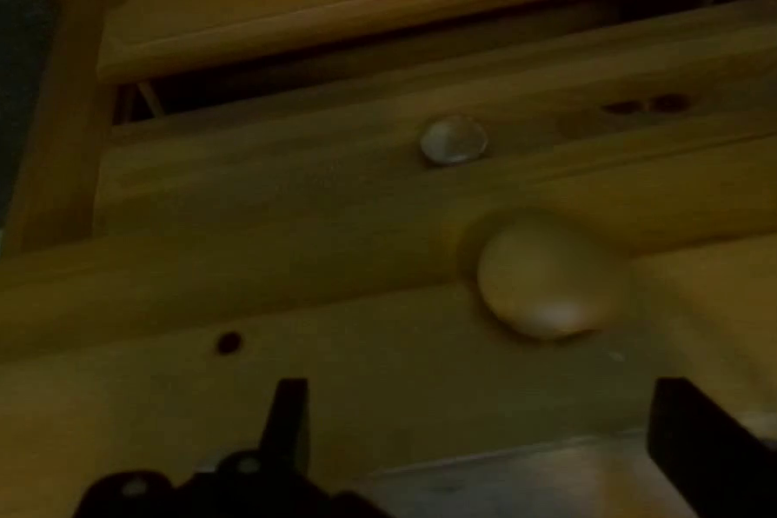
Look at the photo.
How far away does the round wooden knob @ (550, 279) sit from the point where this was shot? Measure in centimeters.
Approx. 19.6 cm.
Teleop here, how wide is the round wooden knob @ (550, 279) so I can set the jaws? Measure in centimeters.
Approx. 4.5 cm.
